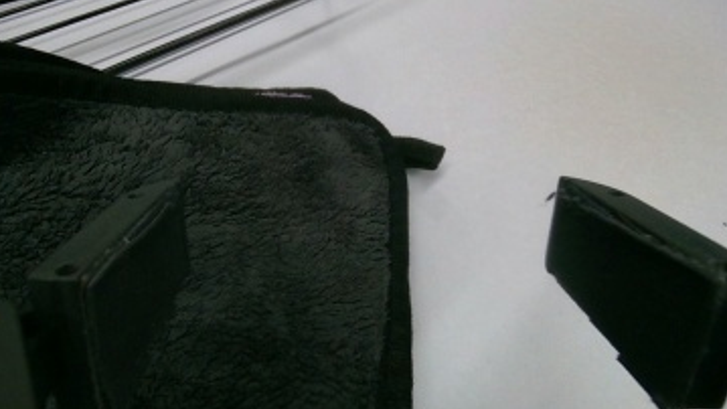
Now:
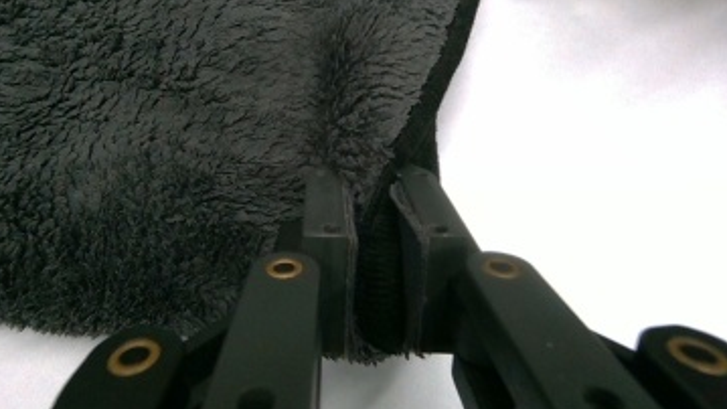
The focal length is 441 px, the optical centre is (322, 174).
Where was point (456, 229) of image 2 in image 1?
on the gripper
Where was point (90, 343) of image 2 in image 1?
out of view
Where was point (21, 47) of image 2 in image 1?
out of view
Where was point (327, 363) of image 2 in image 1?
out of view
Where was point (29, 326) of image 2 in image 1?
out of view
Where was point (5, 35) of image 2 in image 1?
out of view
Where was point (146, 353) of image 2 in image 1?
on the gripper
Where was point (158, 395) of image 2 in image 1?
on the gripper
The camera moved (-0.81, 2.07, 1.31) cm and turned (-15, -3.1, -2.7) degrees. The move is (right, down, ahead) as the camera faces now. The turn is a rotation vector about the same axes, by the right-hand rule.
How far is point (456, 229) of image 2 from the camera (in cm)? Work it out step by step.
Same point in image 1: it moves with the camera, so can't triangulate
Depth ≈ 7.4 cm
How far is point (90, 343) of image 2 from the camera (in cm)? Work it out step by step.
Same point in image 1: out of view, so can't triangulate
Depth ≈ 9.4 cm
